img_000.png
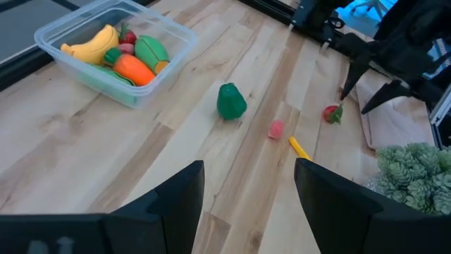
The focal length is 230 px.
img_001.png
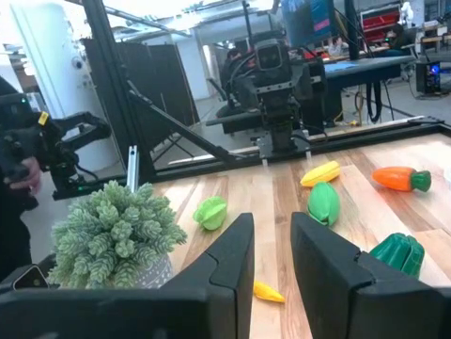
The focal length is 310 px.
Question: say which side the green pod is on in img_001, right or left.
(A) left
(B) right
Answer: (B)

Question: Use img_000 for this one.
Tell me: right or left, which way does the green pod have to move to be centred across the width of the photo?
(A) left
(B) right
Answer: (B)

